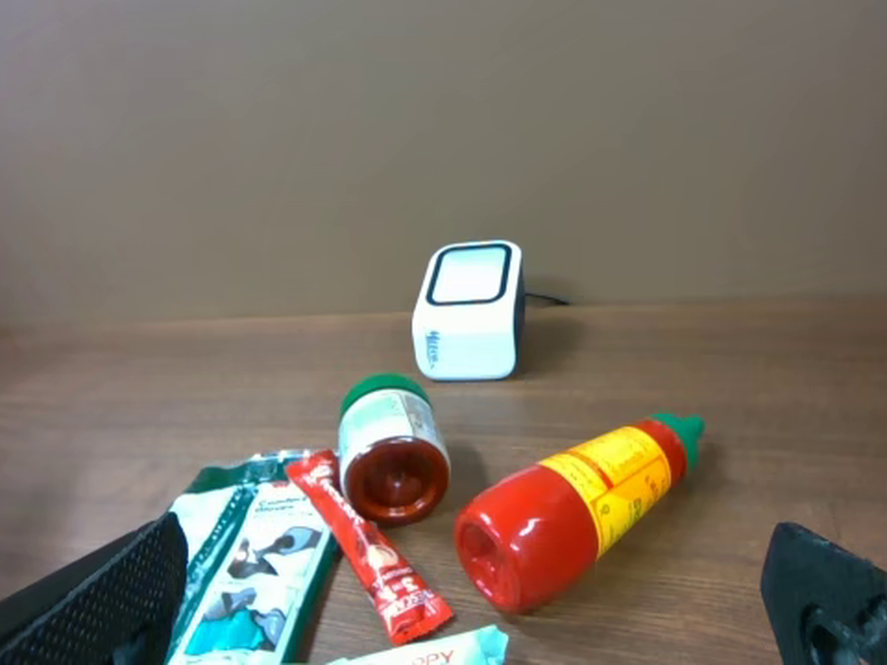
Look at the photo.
Which direction of camera yaw, right or left, would take the green packet located at 252,525 farther from the middle of the image?
right
If the robot grabbed the green packet located at 252,525 when it meant to grab the bottle located at 540,525, did it err to the right or left?
left
